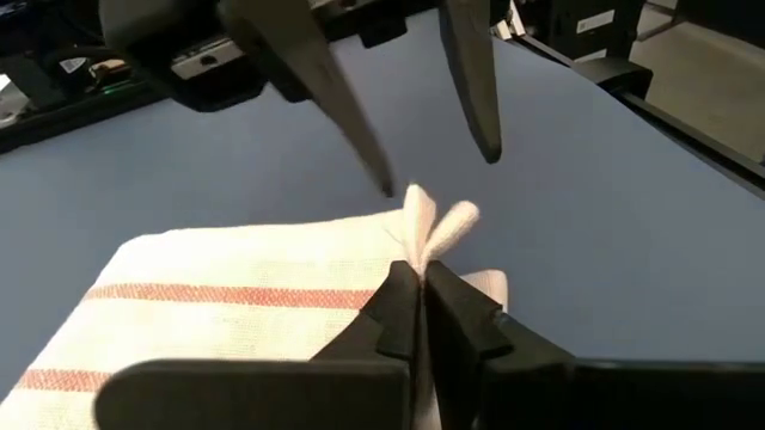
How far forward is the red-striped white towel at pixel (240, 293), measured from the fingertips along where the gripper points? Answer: About 38 mm
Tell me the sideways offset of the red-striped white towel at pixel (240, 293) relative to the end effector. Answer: Left 68 mm
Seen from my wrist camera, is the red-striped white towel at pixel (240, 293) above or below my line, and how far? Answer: Down 25 mm
